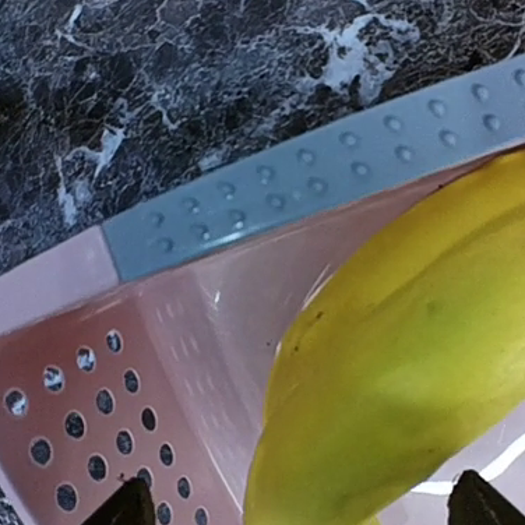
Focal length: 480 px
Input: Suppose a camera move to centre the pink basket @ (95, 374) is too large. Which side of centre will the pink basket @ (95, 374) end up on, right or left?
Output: right
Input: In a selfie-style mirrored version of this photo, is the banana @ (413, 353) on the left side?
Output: yes
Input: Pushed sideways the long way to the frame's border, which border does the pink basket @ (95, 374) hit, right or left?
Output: right
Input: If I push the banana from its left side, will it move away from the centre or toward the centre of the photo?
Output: away from the centre
